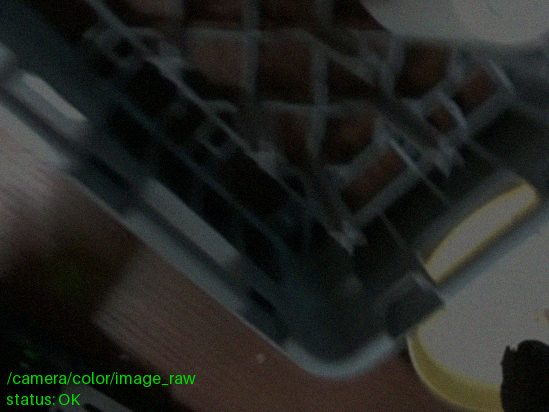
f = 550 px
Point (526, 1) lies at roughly 190 millimeters from the camera.
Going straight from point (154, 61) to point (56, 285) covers 159 millimeters.
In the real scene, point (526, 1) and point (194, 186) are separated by 168 millimeters, point to point.
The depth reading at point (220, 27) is 271 millimeters.
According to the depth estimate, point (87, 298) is 342 millimeters from the camera.
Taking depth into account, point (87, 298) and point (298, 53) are 200 millimeters apart.
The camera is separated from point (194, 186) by 279 millimeters.
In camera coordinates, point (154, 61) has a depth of 268 millimeters.
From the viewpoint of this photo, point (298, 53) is 289 millimeters away.
